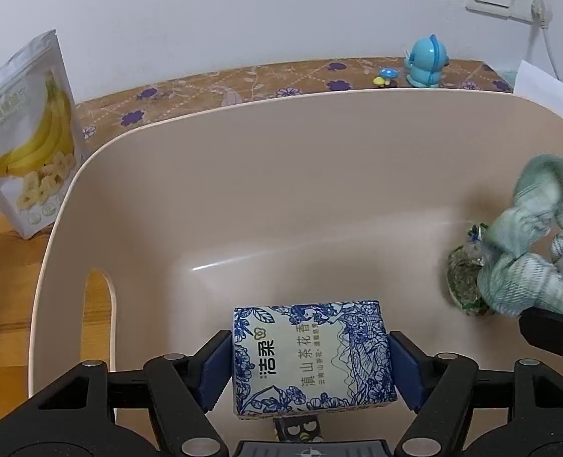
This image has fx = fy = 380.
### If I'm looking through this camera, how far away is the spot at pixel <279, 145>? (Unit: cm)
21.4

### If I'm looking through this camera, how far away is the spot at pixel <410, 133>? (Unit: cm)
22.4

### If I'm looking through this camera, how far away is the spot at pixel <138, 260>? (Unit: cm)
22.6

### If I'm looking through this camera, how far away is the spot at pixel <238, 95>? (Unit: cm)
42.6

